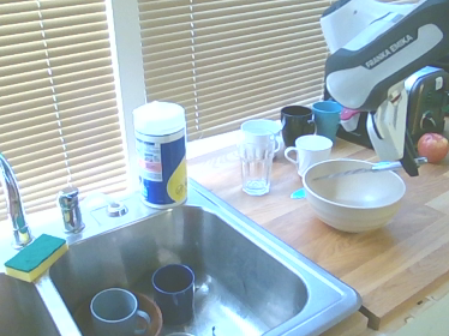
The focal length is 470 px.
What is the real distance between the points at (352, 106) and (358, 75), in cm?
5.9
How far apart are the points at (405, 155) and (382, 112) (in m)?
0.136
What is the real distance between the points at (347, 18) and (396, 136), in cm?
20.3
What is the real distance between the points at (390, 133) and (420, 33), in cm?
25.2
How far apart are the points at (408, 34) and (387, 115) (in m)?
0.237
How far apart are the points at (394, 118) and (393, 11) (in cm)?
19.0
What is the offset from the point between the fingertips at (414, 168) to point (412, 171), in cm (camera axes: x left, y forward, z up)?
0.9, -0.8, -0.4
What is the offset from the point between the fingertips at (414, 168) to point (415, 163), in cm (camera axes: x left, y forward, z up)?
1.0, -2.3, 1.0
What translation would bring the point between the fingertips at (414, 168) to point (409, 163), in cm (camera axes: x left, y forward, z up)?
1.8, -1.9, 1.0
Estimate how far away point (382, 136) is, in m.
0.743
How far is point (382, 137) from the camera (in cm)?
74.4
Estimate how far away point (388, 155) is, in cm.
75.5
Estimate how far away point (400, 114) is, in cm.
80.1
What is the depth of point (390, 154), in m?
0.752
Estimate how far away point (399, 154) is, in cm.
74.8
